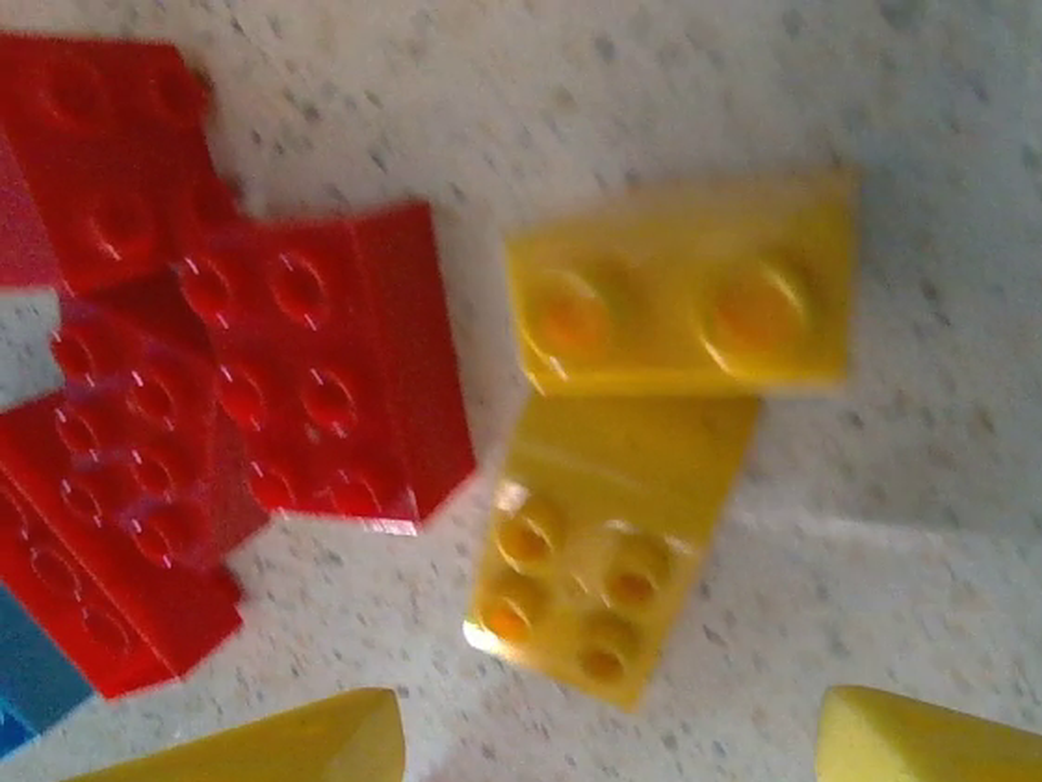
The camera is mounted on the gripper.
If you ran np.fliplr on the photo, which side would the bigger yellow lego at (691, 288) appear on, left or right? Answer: Left.
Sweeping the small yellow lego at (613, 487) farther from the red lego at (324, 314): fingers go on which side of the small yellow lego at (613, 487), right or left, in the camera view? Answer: Left.
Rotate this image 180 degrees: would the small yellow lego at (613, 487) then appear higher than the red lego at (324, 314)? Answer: Yes.
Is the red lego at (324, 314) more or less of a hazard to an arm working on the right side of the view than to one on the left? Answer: Less.
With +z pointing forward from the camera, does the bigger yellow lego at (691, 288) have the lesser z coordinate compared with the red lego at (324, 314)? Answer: Yes.
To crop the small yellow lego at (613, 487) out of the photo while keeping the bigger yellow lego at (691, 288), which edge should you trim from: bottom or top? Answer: Bottom.
